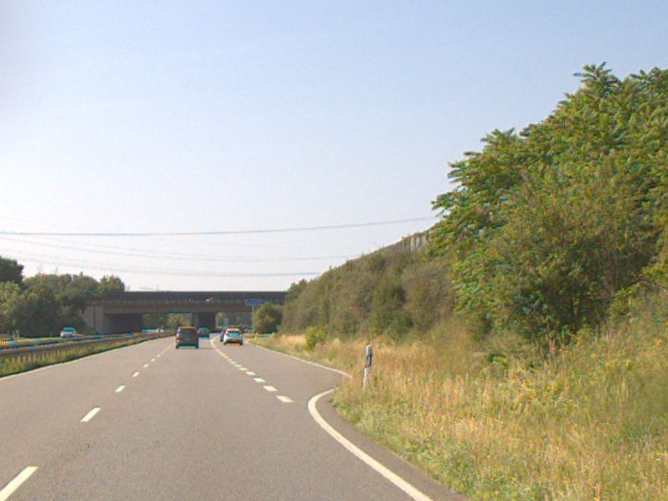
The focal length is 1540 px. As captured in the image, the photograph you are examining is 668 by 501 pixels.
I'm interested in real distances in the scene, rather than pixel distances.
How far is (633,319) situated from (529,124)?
65.4ft

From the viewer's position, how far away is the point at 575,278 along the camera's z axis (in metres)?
32.3

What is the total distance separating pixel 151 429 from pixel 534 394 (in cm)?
671

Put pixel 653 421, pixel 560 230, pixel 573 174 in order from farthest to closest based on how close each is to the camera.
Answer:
pixel 573 174 → pixel 560 230 → pixel 653 421

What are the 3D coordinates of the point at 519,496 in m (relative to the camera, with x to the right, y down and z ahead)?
(1.57, 2.01, 13.22)

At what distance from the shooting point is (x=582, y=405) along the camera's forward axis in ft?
73.6

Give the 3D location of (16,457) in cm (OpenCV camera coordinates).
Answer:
(-373, 232, 1785)

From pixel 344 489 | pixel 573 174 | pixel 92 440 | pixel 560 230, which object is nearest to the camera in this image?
pixel 344 489

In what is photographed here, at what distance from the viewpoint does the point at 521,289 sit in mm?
33260

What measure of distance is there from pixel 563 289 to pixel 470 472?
17.2 m

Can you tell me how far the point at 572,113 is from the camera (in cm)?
4457

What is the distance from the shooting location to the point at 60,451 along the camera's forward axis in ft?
61.3

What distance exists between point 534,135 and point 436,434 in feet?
90.0

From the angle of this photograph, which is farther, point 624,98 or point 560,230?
point 624,98

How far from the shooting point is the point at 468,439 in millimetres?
16844

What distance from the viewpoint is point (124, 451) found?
61.8ft

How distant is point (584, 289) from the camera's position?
109ft

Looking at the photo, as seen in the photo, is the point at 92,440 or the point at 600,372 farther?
the point at 600,372

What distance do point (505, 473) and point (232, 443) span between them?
22.3ft

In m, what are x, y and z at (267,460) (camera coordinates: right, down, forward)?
(-0.77, 2.33, 17.82)

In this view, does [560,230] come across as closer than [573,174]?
Yes

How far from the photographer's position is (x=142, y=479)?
608 inches

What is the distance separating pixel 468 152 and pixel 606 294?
14563mm
